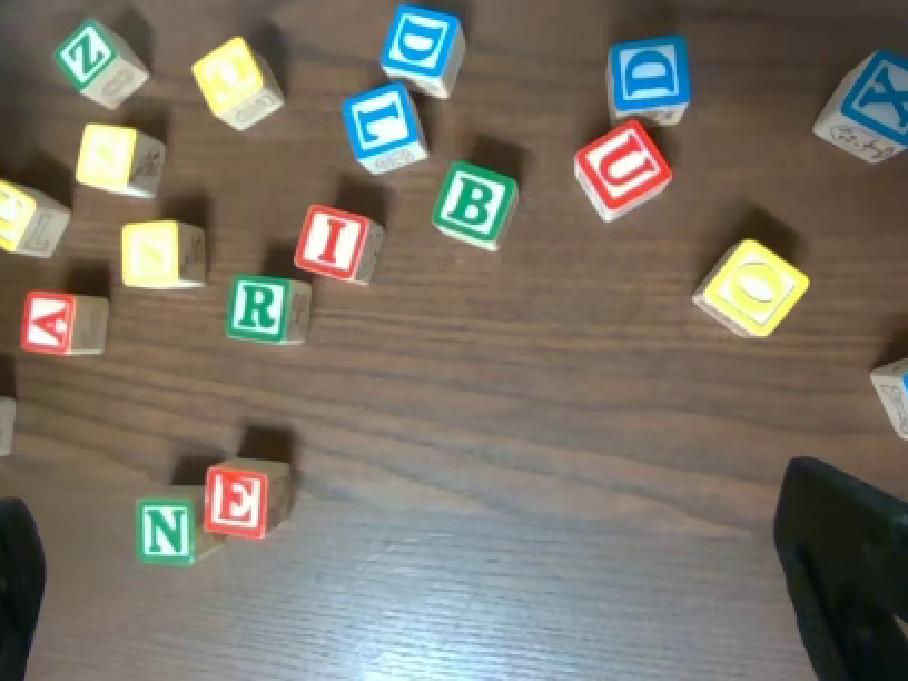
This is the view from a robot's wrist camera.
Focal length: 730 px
[request] Compared to the cube at 753,290, which way vertically is the yellow block at 228,72 in the image, down or up?
[reply] up
[request] left or right: which way must the yellow block at 228,72 shift to be centred horizontally in the frame?
[reply] right
[request] The yellow block at 228,72 doesn't move. Which way, right or left, does the cube at 753,290 need to travel in the image to reach it?
[reply] left
